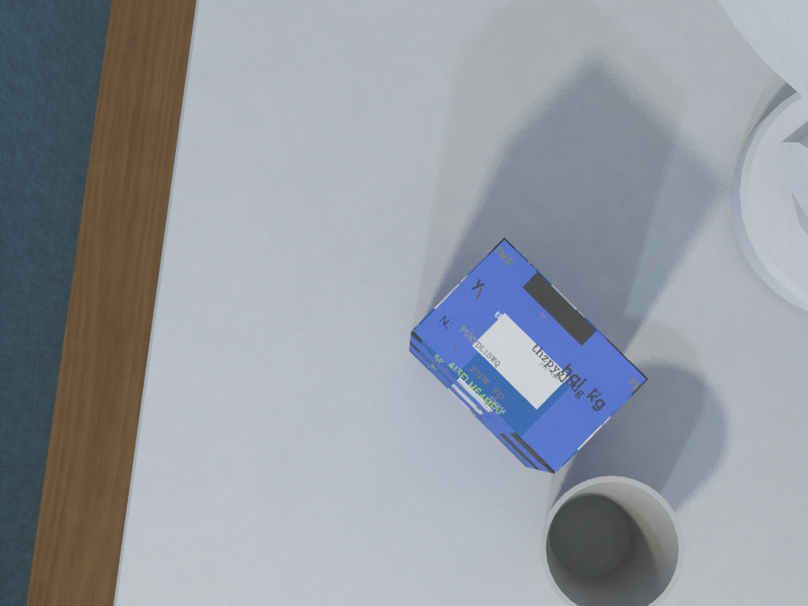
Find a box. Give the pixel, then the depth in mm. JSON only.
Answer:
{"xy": [524, 360], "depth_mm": 809}

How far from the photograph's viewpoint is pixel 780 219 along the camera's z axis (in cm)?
96.6

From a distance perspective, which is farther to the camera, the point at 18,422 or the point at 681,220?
the point at 18,422

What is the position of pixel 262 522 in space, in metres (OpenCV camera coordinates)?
(-0.081, 0.126, 0.987)

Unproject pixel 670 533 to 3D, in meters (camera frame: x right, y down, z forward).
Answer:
(0.138, 0.119, 0.890)

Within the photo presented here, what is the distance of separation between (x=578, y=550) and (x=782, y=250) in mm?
205

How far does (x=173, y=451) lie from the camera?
38.96 inches

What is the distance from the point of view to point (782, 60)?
2.452 ft

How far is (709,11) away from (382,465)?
327 millimetres

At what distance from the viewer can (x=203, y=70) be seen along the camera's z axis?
100.7cm

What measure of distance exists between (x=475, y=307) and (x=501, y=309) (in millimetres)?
12

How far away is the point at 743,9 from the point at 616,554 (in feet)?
1.181

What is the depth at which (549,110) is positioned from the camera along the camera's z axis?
100.6cm

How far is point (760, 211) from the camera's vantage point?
96.6cm

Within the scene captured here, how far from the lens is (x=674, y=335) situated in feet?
3.267

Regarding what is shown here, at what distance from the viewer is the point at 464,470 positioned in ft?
3.246

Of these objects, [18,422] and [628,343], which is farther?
[18,422]
